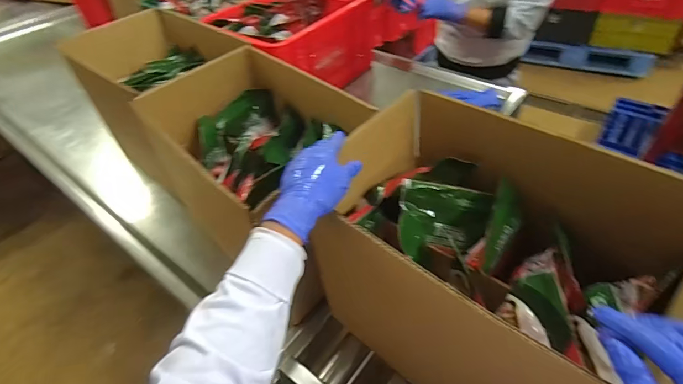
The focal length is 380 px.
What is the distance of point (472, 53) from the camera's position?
1.424m

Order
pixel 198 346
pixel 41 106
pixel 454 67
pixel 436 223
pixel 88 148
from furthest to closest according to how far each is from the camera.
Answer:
pixel 41 106 → pixel 454 67 → pixel 88 148 → pixel 436 223 → pixel 198 346

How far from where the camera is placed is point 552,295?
0.438 metres

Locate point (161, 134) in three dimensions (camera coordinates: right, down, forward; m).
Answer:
(-0.358, -0.115, 0.765)

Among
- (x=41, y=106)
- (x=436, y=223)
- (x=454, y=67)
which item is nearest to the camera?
(x=436, y=223)

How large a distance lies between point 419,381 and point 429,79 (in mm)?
1130

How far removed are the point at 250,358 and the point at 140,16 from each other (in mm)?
1042

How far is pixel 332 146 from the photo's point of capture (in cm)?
47.6

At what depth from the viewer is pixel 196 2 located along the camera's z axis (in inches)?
58.71

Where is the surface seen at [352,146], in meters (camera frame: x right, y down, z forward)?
(0.017, -0.068, 0.577)

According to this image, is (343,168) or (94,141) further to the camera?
(94,141)

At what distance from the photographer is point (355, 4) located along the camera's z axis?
1239 millimetres

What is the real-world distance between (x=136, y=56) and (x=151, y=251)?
57.0cm

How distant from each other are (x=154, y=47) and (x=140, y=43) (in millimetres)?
36

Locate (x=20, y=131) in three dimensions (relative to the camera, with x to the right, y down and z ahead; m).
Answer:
(-1.106, -0.209, 1.326)

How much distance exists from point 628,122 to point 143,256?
2328 millimetres

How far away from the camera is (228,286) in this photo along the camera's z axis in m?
0.365

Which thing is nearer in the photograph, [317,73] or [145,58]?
[145,58]

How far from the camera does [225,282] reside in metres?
0.369

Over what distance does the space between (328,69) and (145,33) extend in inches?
21.69

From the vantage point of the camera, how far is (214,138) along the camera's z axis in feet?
2.682

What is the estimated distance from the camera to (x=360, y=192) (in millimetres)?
612

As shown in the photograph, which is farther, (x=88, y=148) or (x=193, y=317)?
(x=88, y=148)
